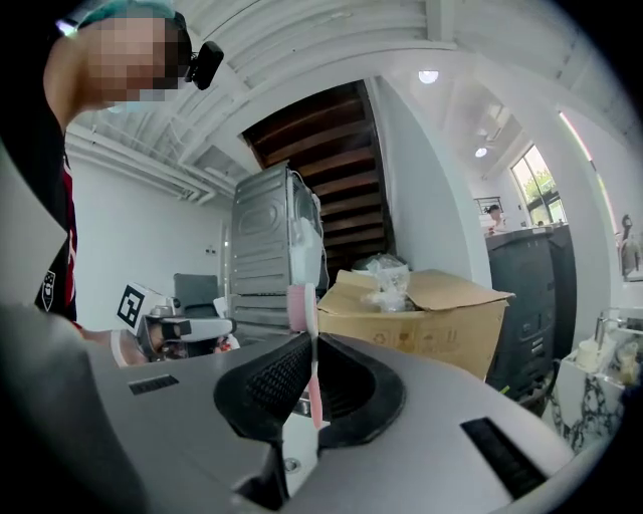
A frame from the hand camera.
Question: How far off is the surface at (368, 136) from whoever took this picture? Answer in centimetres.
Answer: Around 124.0 centimetres

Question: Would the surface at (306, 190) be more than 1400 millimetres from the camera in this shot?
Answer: No

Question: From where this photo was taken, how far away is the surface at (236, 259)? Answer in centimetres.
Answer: Around 91.3 centimetres

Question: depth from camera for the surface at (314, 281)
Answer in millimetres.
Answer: Around 927 millimetres

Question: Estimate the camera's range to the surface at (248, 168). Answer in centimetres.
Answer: Around 160.3 centimetres

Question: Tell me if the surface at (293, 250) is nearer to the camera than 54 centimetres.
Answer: No

